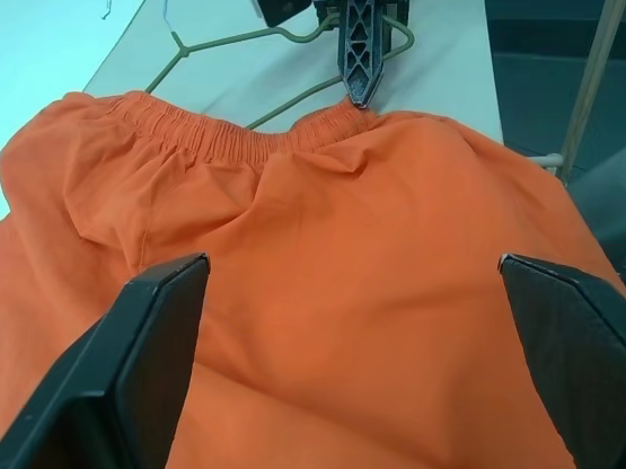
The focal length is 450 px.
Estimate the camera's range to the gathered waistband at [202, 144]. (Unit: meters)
~0.285 m
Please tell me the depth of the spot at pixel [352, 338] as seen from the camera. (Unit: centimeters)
~21.3 cm
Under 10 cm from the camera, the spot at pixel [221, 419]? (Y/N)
N
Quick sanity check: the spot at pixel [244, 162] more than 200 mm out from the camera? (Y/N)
Y
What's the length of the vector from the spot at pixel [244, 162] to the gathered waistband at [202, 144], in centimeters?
~3.0 cm
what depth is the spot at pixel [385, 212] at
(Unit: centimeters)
~24.4 cm
